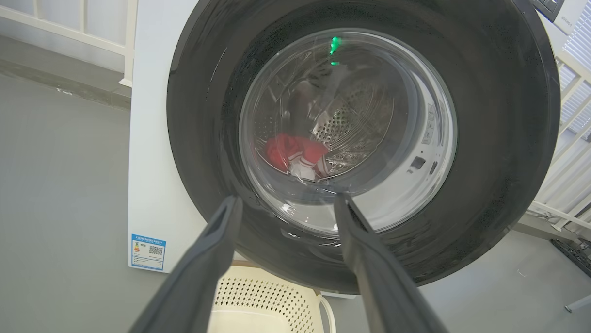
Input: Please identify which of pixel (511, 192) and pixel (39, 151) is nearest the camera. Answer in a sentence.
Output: Between pixel (39, 151) and pixel (511, 192), the nearer to the camera turns out to be pixel (511, 192).
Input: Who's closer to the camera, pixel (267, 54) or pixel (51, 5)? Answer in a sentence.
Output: Between pixel (267, 54) and pixel (51, 5), the one closer to the camera is pixel (267, 54).
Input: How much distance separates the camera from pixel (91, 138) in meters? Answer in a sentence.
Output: Pixel (91, 138) sits 0.754 metres from the camera.
